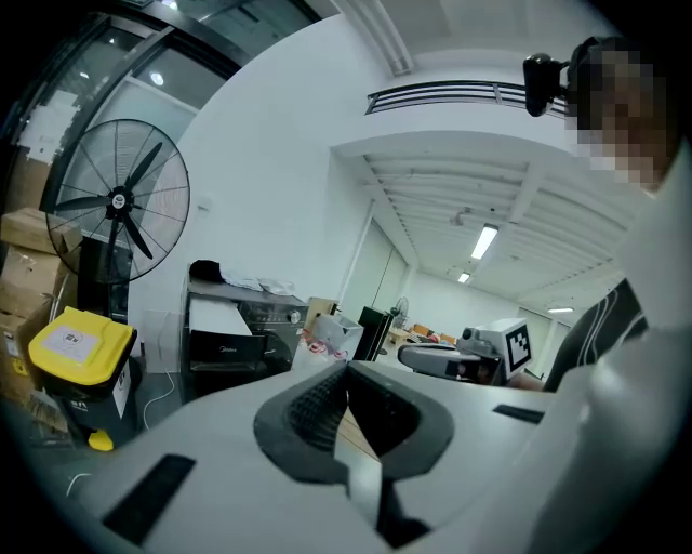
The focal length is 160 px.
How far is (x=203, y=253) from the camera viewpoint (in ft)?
3.197

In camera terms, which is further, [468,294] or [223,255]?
[468,294]

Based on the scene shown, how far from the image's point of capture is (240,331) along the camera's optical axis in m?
0.444

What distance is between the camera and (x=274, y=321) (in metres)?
0.732

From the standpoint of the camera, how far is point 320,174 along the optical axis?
5.230 feet

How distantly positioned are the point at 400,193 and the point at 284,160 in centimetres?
187.3

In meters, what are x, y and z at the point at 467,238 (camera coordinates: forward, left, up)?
(2.648, -2.327, 0.783)

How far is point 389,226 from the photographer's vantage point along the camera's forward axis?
3.270 metres

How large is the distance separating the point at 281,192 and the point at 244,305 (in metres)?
1.173

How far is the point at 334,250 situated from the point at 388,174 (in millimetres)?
1364

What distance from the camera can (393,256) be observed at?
4.067 metres

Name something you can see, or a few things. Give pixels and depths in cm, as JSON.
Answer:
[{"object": "drawer", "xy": [214, 318], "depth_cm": 42.8}]

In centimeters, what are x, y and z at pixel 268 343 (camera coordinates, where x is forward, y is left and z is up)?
(72.3, 37.6, -31.3)

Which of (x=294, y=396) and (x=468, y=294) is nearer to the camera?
(x=294, y=396)

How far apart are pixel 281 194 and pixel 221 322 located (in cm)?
130.1

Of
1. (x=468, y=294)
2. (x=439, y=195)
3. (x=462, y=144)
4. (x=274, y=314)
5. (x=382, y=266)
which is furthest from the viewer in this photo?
(x=468, y=294)

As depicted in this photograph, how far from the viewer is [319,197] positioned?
5.499 ft

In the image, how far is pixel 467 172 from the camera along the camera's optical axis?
1.406 metres
